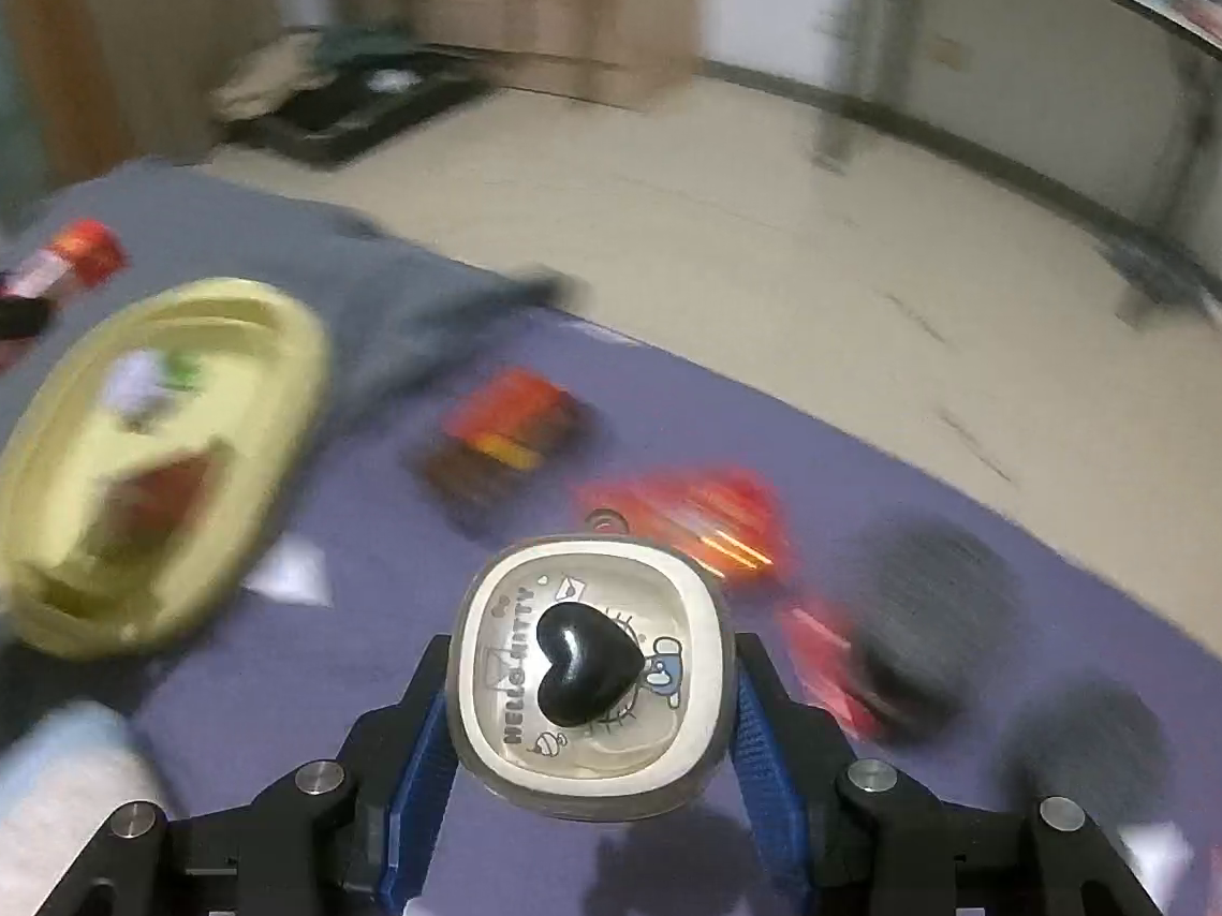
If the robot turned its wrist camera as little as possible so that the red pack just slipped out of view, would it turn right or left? right
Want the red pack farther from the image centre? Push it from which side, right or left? right
